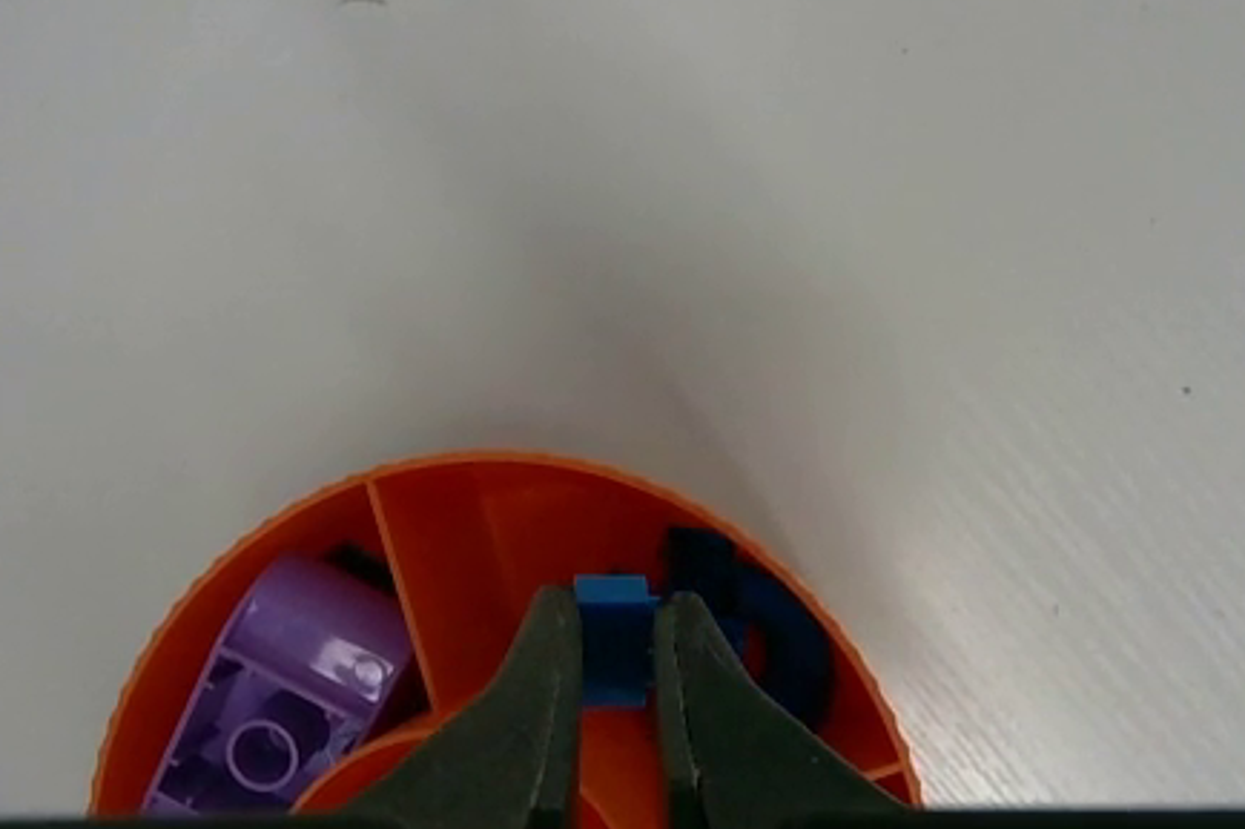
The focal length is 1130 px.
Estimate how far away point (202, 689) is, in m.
0.20
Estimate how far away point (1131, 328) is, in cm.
27.4
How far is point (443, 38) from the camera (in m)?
0.30
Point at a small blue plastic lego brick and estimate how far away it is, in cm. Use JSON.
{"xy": [612, 600], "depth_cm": 14.0}
